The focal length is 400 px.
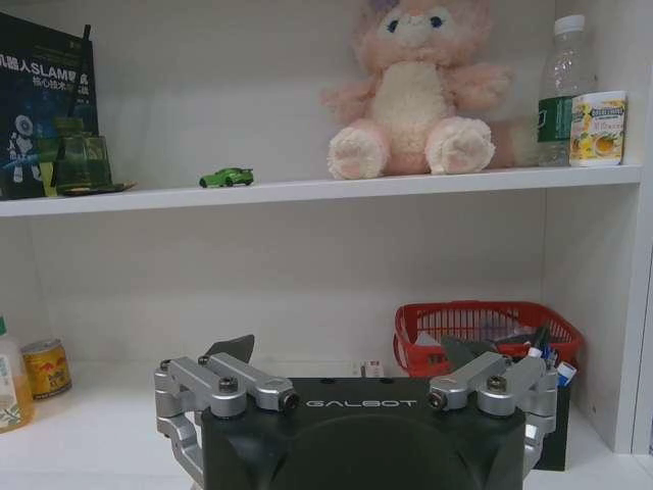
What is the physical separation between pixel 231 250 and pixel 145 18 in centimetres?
42.0

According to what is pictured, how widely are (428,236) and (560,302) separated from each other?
9.03 inches

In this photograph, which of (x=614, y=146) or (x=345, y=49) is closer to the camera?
(x=614, y=146)

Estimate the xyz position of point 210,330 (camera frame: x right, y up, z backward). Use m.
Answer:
(-0.229, -0.158, -0.784)

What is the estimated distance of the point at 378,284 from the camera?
724 mm

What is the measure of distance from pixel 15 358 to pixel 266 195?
1.607 feet

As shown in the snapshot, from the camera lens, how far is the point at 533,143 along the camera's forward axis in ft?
1.898

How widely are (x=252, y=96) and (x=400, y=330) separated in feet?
1.499

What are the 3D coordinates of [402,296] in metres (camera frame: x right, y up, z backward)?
(0.135, -0.084, -0.723)

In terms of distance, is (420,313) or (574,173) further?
(420,313)

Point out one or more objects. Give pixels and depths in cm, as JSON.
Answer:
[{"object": "pink plush rabbit", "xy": [413, 86], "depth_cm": 53.0}, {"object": "small green toy car", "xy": [227, 179], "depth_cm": 52.9}]

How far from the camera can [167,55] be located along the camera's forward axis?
2.245 feet

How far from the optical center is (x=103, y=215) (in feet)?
2.501

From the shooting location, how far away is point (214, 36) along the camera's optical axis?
667mm

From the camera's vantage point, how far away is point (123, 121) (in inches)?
28.33

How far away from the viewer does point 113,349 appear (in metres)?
0.822

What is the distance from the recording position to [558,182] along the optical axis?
1.412 feet

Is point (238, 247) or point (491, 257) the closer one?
point (491, 257)
